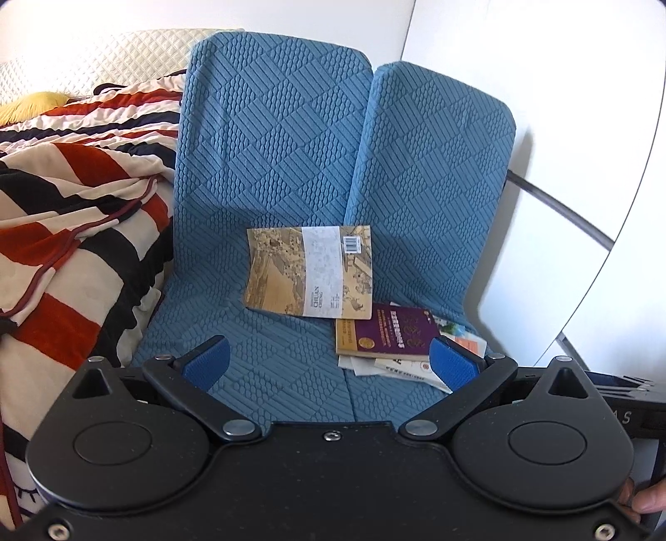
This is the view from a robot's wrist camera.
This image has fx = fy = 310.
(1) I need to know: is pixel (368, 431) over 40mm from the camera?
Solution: yes
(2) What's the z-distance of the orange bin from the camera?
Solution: I can't find the orange bin in this picture.
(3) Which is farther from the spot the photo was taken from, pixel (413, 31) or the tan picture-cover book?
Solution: My answer is pixel (413, 31).
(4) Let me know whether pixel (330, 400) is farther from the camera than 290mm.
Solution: yes
